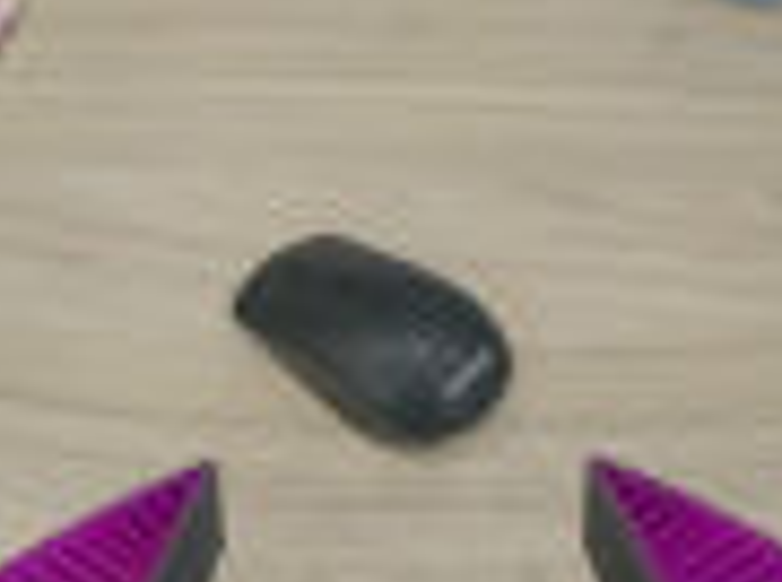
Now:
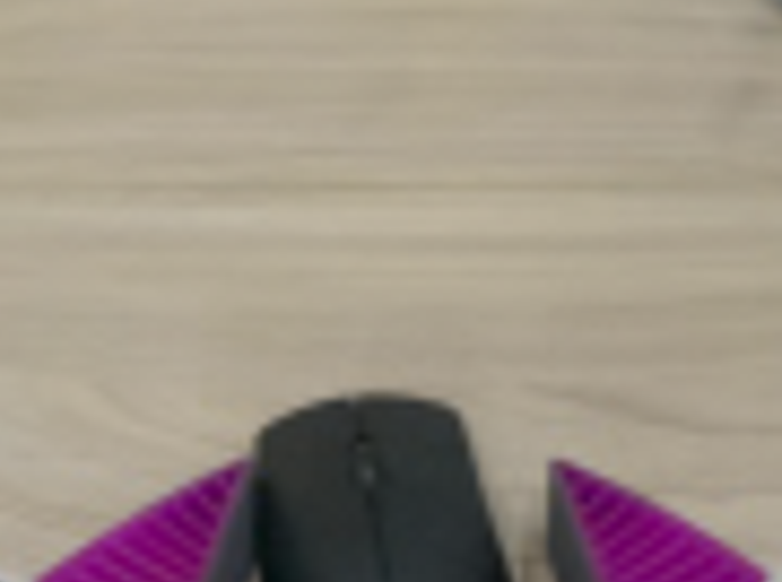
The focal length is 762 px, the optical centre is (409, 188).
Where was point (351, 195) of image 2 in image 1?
[390, 80]
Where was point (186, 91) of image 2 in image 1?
[272, 20]
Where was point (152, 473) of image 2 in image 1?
[263, 221]
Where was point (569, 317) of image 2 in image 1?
[531, 149]
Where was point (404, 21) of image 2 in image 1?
out of view
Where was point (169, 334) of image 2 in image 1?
[272, 150]
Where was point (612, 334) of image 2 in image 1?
[559, 160]
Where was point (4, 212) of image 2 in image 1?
[146, 86]
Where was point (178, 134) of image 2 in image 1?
[269, 44]
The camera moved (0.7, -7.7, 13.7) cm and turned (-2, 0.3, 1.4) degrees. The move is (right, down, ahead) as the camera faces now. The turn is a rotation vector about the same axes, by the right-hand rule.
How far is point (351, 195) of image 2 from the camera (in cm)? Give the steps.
In image 1: (390, 80)
Lens distortion: small
Without the rotation = (390, 80) rotated by (2, -0.3, -1.4) degrees = (383, 53)
Disparity in y = 53 - 195 = -142 px
Pixels from centre = 53 - 188 = -135 px
Depth = (focal length · move down - pixels from centre · move ahead) / disparity = (762 · (-7.7) - (-135) · 13.7) / (-142) = (-5867.4 - (-1849.5)) / (-142) = -4017.9 / (-142) = 28.3 cm
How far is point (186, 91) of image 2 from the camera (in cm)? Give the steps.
In image 1: (272, 20)
Lens distortion: too large to triangulate
Depth by eye ≈ 32.3 cm
